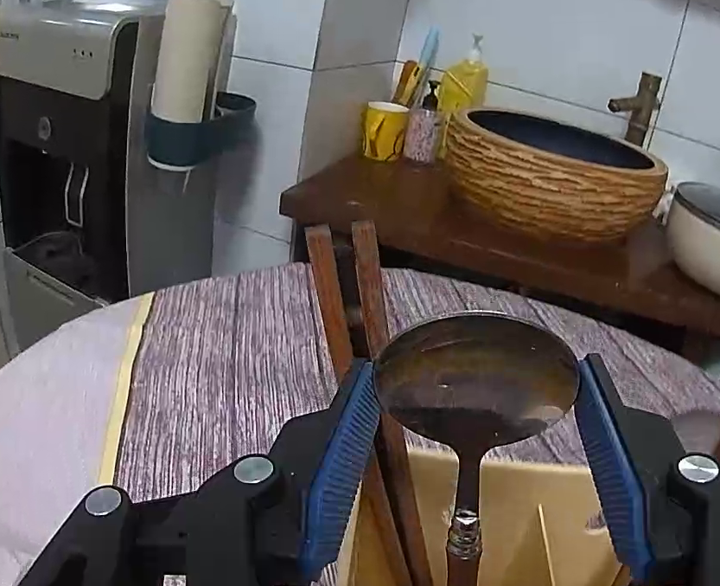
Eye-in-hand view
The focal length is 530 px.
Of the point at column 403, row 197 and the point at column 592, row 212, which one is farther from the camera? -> It would be the point at column 403, row 197.
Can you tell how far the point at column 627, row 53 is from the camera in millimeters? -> Roughly 899 mm.
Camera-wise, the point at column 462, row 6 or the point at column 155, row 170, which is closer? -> The point at column 155, row 170.
